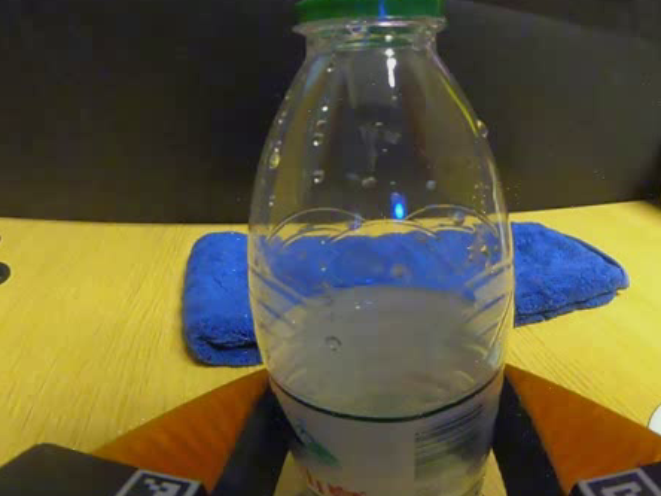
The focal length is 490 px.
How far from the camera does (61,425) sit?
218 millimetres

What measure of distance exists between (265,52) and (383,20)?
30.4 centimetres

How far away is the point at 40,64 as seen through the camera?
0.32 m

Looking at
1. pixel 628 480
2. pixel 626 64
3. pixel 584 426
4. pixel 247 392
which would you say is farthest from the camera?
pixel 626 64

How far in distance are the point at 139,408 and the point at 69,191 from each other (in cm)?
27.0

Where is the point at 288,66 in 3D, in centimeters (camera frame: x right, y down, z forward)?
(-3.7, -16.3, 36.4)

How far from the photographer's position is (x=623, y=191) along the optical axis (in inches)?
21.63

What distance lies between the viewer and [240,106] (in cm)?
38.2

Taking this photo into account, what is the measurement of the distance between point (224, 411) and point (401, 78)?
4.20 inches

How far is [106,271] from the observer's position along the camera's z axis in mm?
371

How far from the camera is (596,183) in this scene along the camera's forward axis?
526 mm

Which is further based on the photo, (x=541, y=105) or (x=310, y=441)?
(x=541, y=105)

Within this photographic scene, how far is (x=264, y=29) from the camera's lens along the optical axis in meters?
0.34

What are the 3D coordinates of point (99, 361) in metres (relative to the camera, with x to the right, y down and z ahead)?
(-0.146, 0.088, 0.275)

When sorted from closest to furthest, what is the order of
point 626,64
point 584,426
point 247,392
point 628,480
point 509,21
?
point 628,480 < point 584,426 < point 247,392 < point 509,21 < point 626,64

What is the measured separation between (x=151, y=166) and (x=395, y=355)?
37.0 cm

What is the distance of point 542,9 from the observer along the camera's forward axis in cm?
36.1

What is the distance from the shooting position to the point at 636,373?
0.868 feet

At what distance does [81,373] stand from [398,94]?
0.27 m

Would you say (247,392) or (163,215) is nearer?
(247,392)

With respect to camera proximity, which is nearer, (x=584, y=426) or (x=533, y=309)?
(x=584, y=426)

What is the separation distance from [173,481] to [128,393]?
192 millimetres

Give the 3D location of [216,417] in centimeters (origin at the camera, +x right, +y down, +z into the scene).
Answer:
(-3.2, 5.4, 12.3)
